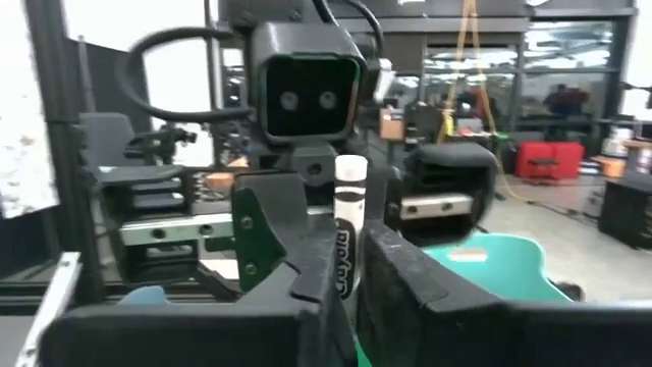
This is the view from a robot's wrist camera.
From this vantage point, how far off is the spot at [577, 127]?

Approx. 4.391 m.

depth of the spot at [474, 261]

Approx. 0.511 m.

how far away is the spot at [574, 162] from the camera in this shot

Approx. 4.341 m.

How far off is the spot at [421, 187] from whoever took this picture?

Approx. 0.174 m.

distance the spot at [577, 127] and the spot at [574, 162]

Approx. 0.476 m.

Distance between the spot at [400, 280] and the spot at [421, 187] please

Approx. 0.108 m.

